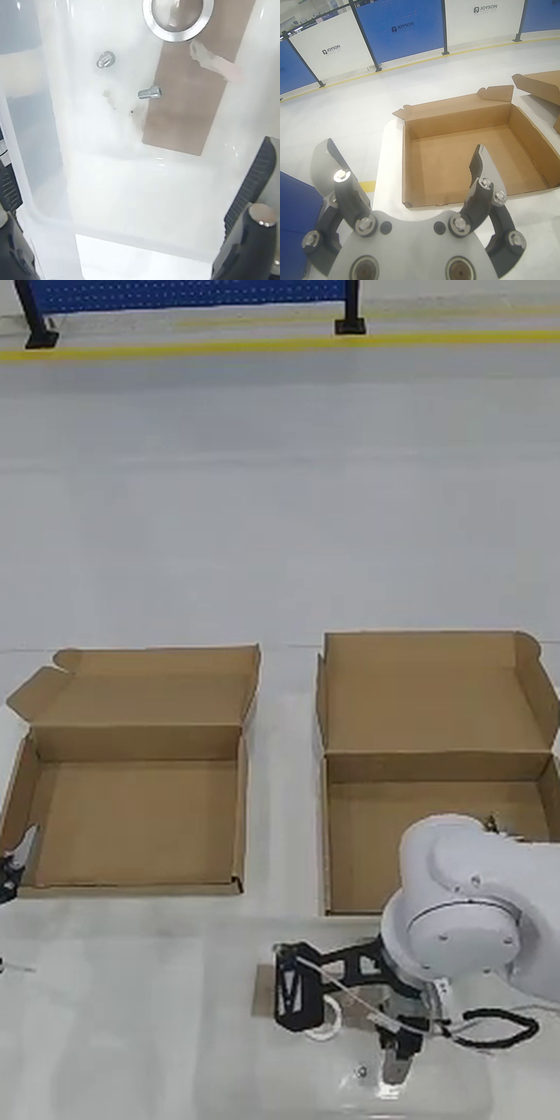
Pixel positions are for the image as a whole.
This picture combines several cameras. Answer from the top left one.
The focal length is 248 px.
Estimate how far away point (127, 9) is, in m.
0.20
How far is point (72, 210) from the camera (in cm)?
34.5
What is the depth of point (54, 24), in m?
0.21
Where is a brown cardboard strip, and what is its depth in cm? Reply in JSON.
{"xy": [193, 95], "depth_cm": 22.3}
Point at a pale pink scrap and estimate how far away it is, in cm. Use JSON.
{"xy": [214, 62], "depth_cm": 20.5}
